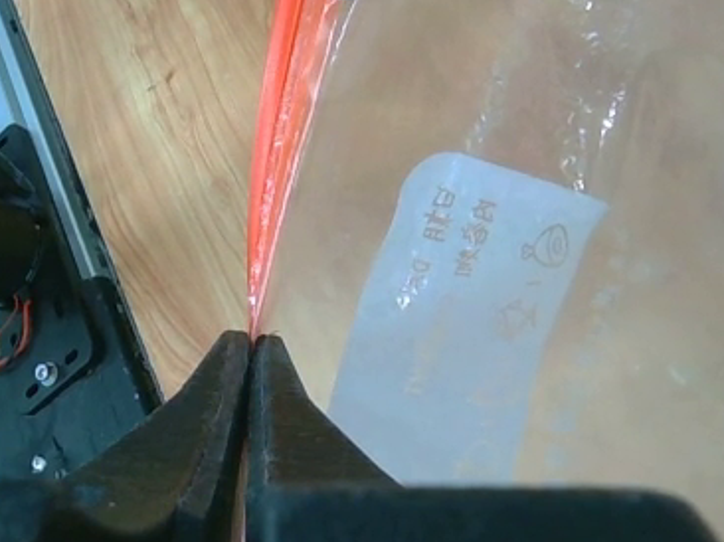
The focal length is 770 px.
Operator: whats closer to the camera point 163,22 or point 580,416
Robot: Pretty sure it's point 580,416.
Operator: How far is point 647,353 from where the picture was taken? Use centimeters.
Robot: Roughly 30.0 cm.
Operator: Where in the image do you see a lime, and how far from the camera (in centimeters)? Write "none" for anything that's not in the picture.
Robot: none
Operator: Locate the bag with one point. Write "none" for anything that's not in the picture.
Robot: 608,179
